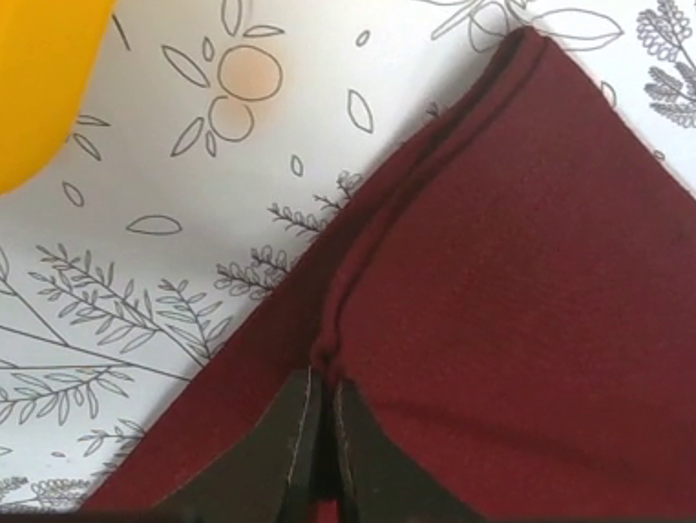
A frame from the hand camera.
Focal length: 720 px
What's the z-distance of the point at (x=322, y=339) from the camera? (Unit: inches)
6.7 in.
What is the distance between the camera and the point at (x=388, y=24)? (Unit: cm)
14.6 cm.
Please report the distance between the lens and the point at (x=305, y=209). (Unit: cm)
16.1 cm.
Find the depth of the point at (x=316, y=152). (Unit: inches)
6.1 in.
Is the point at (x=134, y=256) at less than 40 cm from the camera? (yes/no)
Yes.
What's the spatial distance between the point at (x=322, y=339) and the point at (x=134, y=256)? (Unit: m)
0.048 m.
